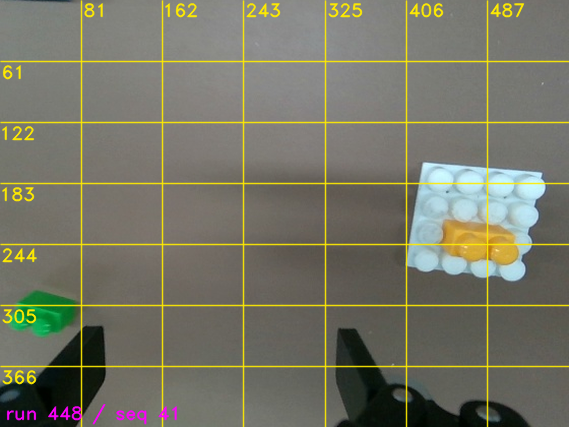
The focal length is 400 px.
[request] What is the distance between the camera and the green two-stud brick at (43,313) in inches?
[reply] 20
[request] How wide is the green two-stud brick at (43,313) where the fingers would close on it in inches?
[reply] 3
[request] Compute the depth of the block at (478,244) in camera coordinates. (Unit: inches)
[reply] 16
